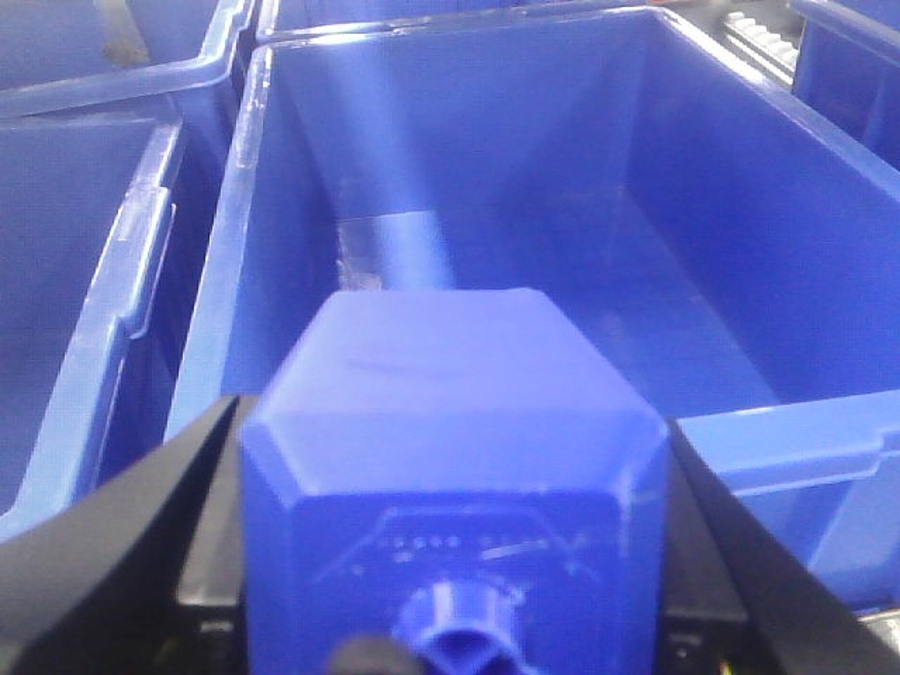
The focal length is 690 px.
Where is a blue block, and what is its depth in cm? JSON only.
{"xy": [454, 467], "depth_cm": 6.6}
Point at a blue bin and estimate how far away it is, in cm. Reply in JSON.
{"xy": [101, 260], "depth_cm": 34.4}
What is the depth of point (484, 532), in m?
0.064
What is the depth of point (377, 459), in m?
0.067
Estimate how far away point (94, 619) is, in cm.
6.3
